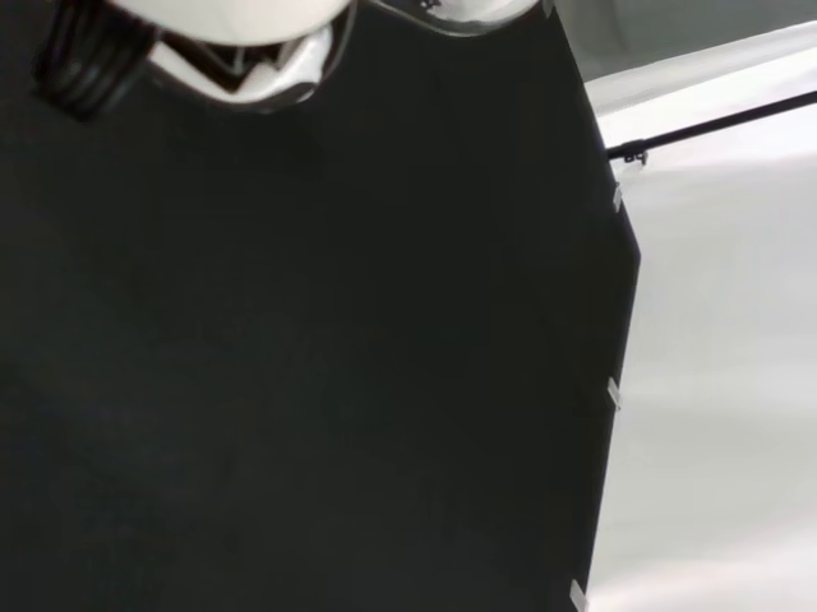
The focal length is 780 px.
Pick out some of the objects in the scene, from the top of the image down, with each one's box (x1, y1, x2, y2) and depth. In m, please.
1. white fabric backdrop: [588, 51, 817, 612], 0.778 m
2. black metal pole: [608, 92, 817, 163], 1.261 m

